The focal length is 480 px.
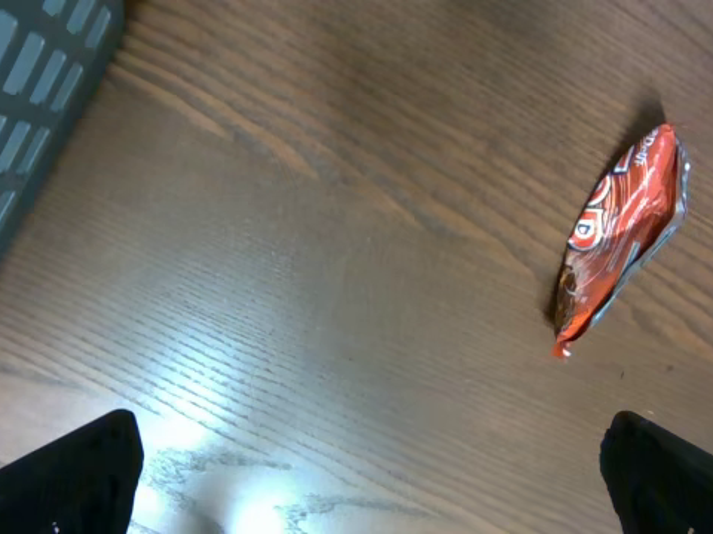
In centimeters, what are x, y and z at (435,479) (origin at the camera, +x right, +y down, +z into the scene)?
(5.6, 15.0, 33.7)

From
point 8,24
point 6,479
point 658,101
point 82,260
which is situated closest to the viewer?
point 6,479

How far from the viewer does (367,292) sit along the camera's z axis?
0.32 meters

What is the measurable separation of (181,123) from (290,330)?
5.78 inches

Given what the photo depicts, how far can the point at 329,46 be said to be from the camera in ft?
1.00

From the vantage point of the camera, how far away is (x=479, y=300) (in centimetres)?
32.8

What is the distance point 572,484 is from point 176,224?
332 mm

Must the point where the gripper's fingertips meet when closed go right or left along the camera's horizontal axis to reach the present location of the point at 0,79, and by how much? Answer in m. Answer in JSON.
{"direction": "left", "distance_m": 0.159}

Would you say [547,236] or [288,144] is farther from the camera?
[547,236]

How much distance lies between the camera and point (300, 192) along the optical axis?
0.31 metres

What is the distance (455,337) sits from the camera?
32.9 cm

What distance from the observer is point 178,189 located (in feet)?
1.00

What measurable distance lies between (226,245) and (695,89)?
341 millimetres

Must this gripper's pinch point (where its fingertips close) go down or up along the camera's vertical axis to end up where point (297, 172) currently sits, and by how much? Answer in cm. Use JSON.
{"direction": "up", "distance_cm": 9.4}

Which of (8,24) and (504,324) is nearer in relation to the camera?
(8,24)

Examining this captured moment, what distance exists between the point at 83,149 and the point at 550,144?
300mm

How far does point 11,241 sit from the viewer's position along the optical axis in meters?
0.30

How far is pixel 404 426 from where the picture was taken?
0.33 meters

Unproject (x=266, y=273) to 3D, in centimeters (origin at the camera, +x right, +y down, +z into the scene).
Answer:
(-5.8, 0.4, 31.4)

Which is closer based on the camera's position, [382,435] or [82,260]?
[82,260]

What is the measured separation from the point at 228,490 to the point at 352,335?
0.13 metres

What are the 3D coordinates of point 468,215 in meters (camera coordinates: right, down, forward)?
(0.076, -0.034, 0.323)

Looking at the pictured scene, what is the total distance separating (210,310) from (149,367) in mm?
53

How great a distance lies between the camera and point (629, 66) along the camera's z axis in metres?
0.32

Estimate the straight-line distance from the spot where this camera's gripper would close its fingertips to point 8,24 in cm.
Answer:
22.6

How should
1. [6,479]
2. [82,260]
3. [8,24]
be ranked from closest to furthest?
[6,479], [8,24], [82,260]

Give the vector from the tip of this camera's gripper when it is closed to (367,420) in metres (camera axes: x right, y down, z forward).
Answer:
(0.006, 0.071, 0.234)
